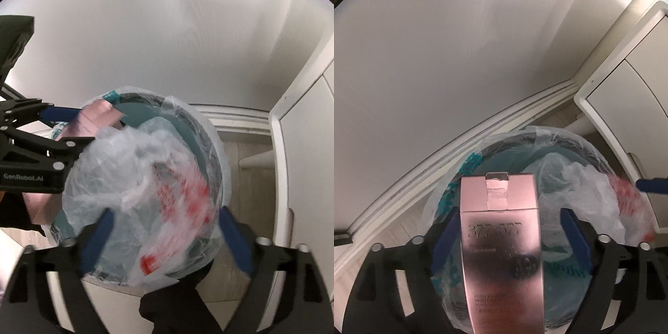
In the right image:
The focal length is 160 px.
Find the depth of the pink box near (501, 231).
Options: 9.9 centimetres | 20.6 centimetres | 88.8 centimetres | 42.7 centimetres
9.9 centimetres
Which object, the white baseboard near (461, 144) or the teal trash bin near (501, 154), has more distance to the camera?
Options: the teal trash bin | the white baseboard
the white baseboard
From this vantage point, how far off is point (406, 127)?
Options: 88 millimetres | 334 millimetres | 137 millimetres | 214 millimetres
214 millimetres
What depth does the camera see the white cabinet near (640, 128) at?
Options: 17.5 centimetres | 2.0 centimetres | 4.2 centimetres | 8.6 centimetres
17.5 centimetres
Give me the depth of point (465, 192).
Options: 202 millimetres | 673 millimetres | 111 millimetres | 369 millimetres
111 millimetres
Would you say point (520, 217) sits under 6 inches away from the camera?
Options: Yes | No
Yes
